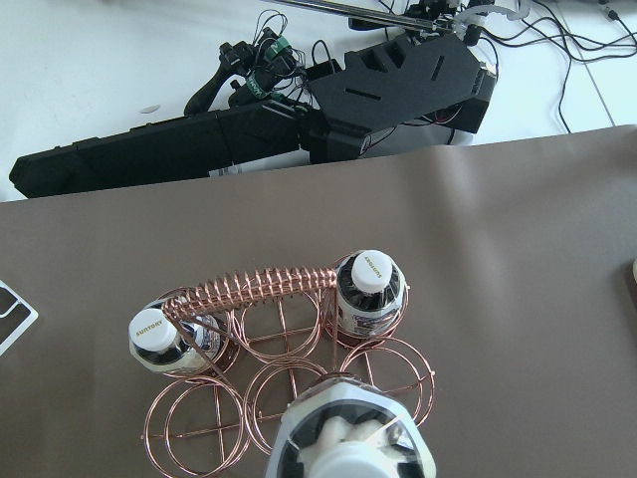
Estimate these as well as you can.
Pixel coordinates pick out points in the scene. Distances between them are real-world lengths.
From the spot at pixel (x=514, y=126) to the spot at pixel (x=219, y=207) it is 51.6 centimeters.
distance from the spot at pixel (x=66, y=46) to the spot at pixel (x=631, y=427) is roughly 106.9 centimeters
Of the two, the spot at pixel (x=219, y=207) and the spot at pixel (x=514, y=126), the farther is the spot at pixel (x=514, y=126).
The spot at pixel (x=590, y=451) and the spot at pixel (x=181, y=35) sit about 91.8 centimeters from each other.
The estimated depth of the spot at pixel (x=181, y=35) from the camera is 88.4 centimeters.
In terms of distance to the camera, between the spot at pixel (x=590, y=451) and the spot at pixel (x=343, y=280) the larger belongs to the spot at pixel (x=590, y=451).
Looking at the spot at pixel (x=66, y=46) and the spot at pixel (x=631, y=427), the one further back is the spot at pixel (x=66, y=46).
